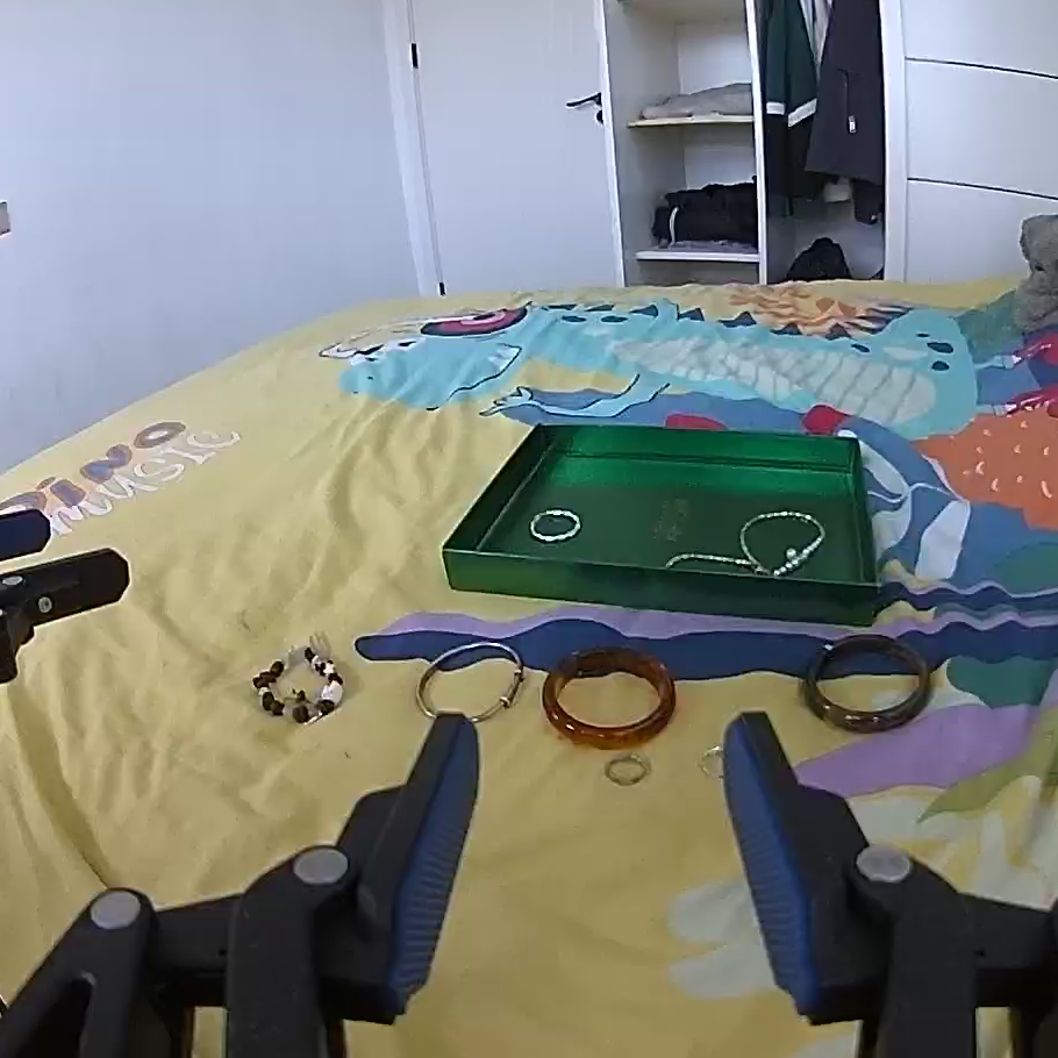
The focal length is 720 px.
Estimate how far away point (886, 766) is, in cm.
33.3
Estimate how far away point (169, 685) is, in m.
0.434
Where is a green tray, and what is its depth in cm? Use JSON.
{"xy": [653, 494], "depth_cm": 60.3}
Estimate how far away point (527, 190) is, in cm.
238.5
